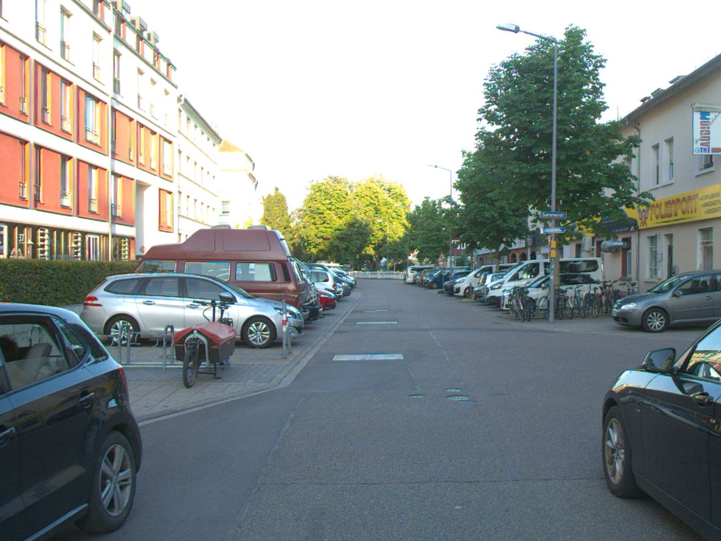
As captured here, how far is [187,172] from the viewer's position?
66.2m

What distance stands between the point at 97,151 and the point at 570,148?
27771 millimetres

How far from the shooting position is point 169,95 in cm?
5837

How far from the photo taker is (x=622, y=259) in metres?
36.1

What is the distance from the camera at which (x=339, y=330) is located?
71.0ft

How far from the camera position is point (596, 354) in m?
14.7

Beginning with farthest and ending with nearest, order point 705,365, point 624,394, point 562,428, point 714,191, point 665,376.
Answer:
point 714,191
point 562,428
point 624,394
point 665,376
point 705,365

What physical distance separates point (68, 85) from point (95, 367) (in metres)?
39.0

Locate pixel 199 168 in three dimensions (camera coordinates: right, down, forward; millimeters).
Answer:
(-13945, -8421, 70257)

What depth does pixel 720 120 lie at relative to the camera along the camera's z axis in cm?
2463

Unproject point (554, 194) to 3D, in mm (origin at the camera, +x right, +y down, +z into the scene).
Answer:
(6686, -2475, 27128)

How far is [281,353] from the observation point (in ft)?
50.2

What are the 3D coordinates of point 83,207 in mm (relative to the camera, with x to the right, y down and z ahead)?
(-14207, -3082, 42103)

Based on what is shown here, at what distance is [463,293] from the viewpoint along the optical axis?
4749 centimetres

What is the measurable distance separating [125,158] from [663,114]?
31.5 meters

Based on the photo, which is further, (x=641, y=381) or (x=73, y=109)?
(x=73, y=109)

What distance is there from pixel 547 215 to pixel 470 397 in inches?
609

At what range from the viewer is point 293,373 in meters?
12.4

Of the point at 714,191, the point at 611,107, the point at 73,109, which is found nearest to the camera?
the point at 714,191

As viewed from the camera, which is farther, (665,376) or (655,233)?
(655,233)

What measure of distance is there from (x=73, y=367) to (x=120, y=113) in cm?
4531

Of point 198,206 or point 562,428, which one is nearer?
point 562,428

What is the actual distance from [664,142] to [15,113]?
87.5ft
